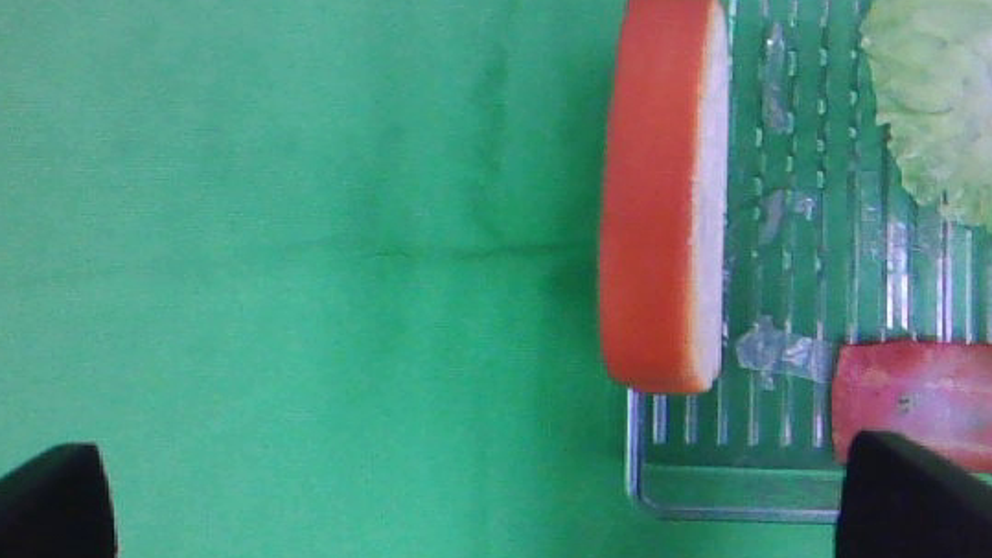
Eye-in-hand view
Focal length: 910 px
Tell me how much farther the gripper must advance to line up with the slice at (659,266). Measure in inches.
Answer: Roughly 3.2 inches.
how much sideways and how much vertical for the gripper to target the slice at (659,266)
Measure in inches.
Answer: 1.6 inches to the right; 0.1 inches up.
